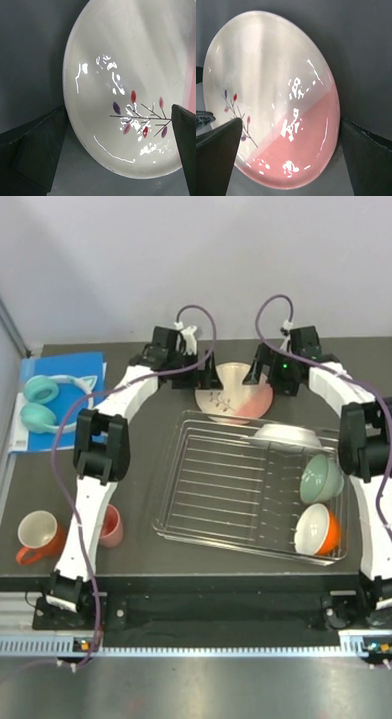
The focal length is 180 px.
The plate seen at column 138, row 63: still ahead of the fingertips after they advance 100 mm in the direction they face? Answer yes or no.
no
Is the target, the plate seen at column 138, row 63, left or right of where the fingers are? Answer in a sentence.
To bring the tool in line with the plate seen at column 138, row 63, nudge it right.
